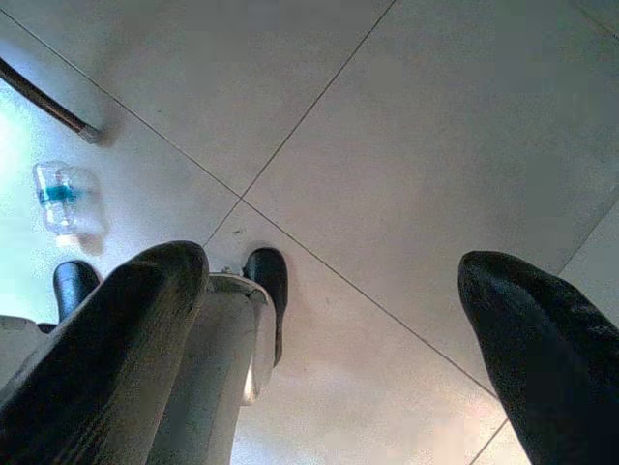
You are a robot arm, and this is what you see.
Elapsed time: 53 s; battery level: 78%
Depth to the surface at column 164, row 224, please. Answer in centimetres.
approximately 62.3 cm
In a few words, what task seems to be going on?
Possibly picking up a plastic bottle
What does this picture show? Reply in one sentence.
It shows a downward view of a pale tiled floor with a clear plastic bottle lying on it, a pair of dark shoes, and two black gripper fingers at the bottom.
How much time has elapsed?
The elapsed time is 53 s.
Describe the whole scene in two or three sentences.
The camera looks down at a grey floor of large tiles with thin dark joints between them. On the left are a clear plastic bottle with a blue-green band and the end of a dark, rod-like object. Two black gripper fingers reach in from the bottom, near a light grey object and someone's dark shoes.
